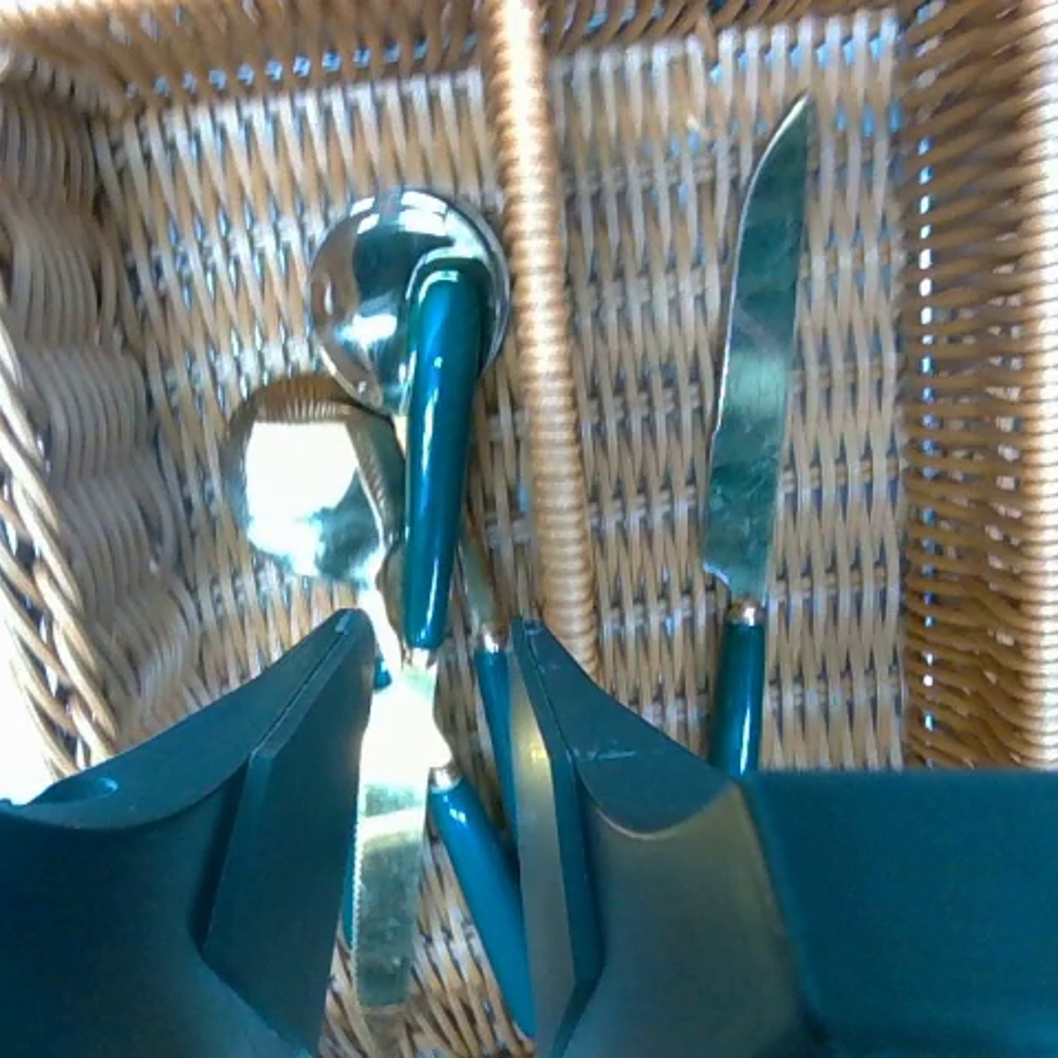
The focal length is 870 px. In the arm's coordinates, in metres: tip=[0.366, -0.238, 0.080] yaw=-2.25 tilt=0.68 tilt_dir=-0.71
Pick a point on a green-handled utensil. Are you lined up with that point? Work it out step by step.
Green-handled utensil: pixel (748, 435)
Going straight down, the gripper lands at: (435, 581)
Gap right in the picture ≈ 0.071 m
Gap up in the picture ≈ 0.030 m
Picture right, in the arm's axes = (cos(yaw), sin(yaw)) = (cos(-2.25), sin(-2.25)) = (-0.628, -0.778)
Picture up, in the arm's axes = (-sin(yaw), cos(yaw)) = (0.778, -0.628)
Move = gap right × picture right + gap up × picture up = 0.071 × (-0.628, -0.778) + 0.030 × (0.778, -0.628) = (-0.021, -0.074) m
Target = tip + move = (0.366, -0.238) + (-0.021, -0.074) = (0.345, -0.312) m
Length of the move = √((-0.021)² + (-0.074)²) = 0.077 m
Lined up (within 0.02 m)? 0.077 ≥ 0.02, so no
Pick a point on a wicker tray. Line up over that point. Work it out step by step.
Wicker tray: pixel (117, 177)
Going straight down, the gripper lands at: (435, 581)
Gap right in the picture ≈ -0.068 m
Gap up in the picture ≈ 0.085 m
Picture right, in the arm's axes = (cos(yaw), sin(yaw)) = (cos(-2.25), sin(-2.25)) = (-0.628, -0.778)
Picture up, in the arm's axes = (-sin(yaw), cos(yaw)) = (0.778, -0.628)
Move = gap right × picture right + gap up × picture up = -0.068 × (-0.628, -0.778) + 0.085 × (0.778, -0.628) = (0.109, 0.000) m
Target = tip + move = (0.366, -0.238) + (0.109, 0.000) = (0.475, -0.238) m
Length of the move = √(0.109² + 0.000²) = 0.109 m
Lined up before moving (within 0.02 m)? 0.109 ≥ 0.02, so no
